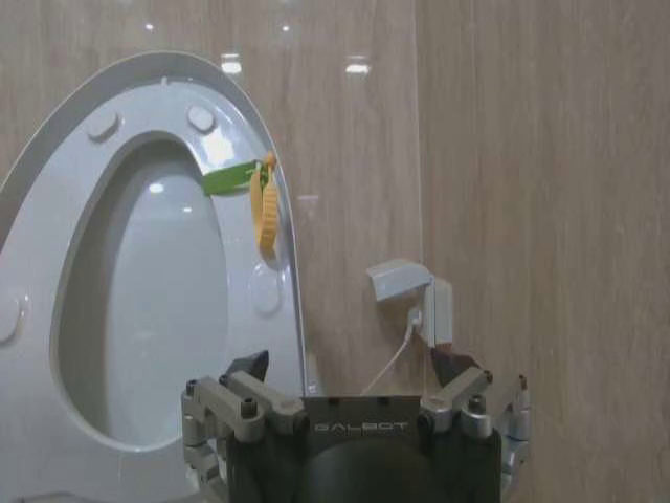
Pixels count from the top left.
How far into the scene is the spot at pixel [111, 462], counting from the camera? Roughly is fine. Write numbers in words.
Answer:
thirty-eight centimetres
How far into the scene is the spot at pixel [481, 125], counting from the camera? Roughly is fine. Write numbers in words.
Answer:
fifty-four centimetres
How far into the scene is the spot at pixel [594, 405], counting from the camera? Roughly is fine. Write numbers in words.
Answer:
thirty-six centimetres
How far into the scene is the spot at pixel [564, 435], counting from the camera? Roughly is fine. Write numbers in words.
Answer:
forty centimetres
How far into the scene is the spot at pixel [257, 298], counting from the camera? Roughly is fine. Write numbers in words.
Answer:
forty-one centimetres
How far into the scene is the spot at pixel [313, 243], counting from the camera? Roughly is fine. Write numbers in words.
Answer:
eighty centimetres
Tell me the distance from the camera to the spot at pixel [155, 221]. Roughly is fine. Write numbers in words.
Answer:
forty-eight centimetres
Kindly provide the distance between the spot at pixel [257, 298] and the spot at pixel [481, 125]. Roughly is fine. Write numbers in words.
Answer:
forty centimetres
